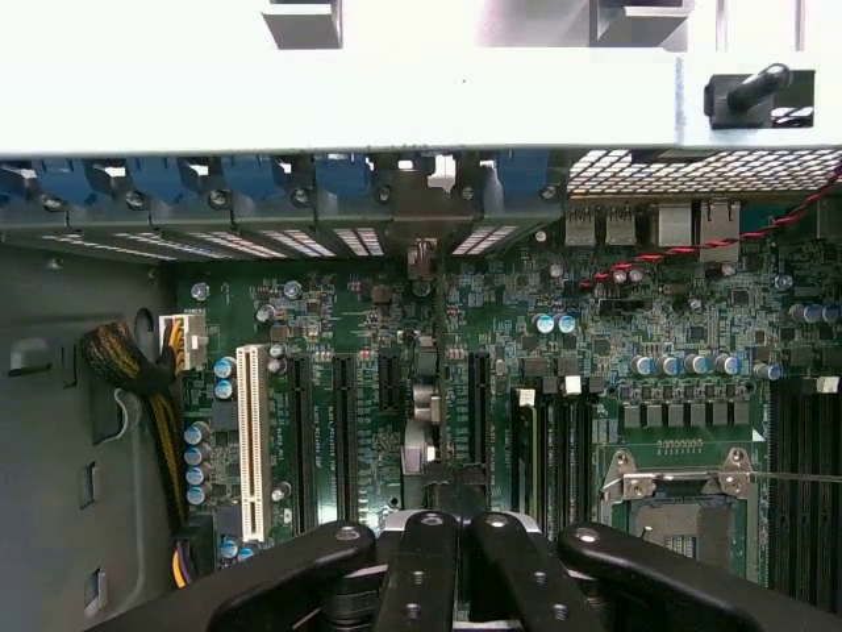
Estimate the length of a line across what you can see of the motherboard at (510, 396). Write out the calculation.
Real span: about 27.7 cm
Endpoints: (182, 386), (773, 404)
Span in pixels = sqrt((773 - 182)^2 + (404 - 386)^2) = 591 px
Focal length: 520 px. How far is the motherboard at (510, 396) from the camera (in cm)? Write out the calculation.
Distance from the camera = focal length * real span / span in pixels = 520 * 27.7 / 591 = 24.4 cm
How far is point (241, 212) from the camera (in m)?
0.127
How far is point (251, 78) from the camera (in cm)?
8.5
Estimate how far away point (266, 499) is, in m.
0.231
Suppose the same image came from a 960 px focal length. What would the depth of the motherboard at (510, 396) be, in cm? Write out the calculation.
Distance from the camera = focal length * real span / span in pixels = 960 * 27.7 / 591 = 45.0 cm
